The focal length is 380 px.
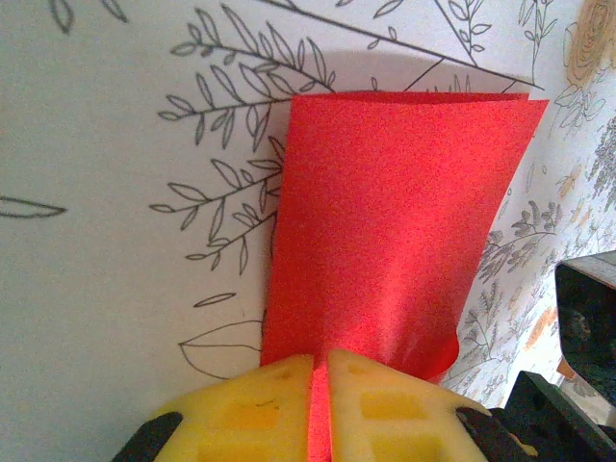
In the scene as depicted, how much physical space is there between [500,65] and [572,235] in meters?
0.183

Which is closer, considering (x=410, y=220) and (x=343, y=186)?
(x=343, y=186)

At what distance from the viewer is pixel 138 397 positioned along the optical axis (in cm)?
6.3

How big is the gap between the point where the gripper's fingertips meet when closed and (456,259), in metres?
0.059

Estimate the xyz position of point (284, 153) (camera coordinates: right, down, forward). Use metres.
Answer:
(-0.005, -0.013, 0.064)

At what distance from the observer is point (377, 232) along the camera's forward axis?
0.086 meters

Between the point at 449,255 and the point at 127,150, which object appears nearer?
the point at 127,150

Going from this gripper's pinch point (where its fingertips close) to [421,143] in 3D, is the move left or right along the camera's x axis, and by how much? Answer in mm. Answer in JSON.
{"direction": "right", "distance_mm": 22}

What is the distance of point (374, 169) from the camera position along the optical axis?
0.076 metres

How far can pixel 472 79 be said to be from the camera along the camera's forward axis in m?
0.093

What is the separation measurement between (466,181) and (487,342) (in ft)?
0.433

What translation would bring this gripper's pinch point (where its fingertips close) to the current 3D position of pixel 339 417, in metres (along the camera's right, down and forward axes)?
(0.003, -0.004, -0.032)

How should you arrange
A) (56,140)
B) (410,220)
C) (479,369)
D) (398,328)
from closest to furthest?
(56,140), (410,220), (398,328), (479,369)

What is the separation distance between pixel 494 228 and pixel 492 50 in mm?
69

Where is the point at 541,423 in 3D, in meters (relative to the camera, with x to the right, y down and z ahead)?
(0.085, 0.071, 0.137)

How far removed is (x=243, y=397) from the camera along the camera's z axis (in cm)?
7.1

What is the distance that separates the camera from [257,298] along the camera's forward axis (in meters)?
0.073

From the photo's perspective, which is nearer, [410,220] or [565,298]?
[410,220]

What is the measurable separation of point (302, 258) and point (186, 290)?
0.93 inches

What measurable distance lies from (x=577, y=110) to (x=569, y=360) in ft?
0.326

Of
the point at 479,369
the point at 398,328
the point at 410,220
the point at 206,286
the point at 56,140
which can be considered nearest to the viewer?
the point at 56,140

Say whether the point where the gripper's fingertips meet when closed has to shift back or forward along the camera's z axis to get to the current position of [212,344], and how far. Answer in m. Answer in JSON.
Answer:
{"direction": "back", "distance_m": 0.024}

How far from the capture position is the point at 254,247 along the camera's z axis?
2.66 inches

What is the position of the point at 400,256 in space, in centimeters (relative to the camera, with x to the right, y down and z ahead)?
(2.3, 0.6, 9.7)

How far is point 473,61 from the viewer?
0.296 ft

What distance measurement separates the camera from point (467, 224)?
0.115m

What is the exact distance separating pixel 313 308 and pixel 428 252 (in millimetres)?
42
